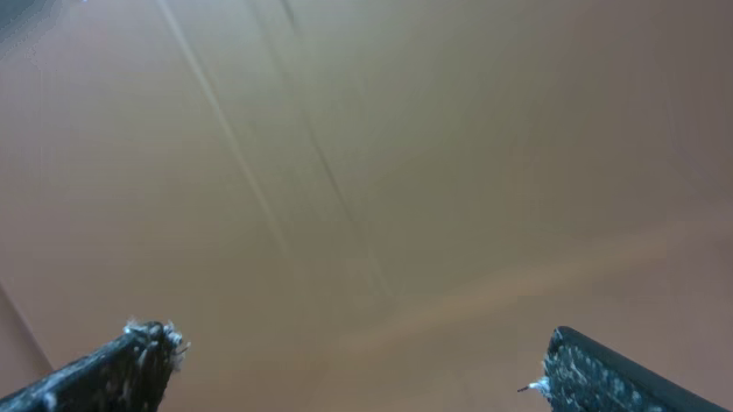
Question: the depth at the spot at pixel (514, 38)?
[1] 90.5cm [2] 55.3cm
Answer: 2

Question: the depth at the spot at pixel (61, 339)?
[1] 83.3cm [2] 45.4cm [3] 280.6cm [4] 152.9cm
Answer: 1

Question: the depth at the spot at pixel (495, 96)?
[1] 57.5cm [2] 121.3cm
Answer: 1

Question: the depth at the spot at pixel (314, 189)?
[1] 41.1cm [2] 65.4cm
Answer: 2

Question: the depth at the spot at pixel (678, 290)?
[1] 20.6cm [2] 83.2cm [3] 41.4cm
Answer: 3

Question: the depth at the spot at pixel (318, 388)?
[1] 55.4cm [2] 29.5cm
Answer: 1

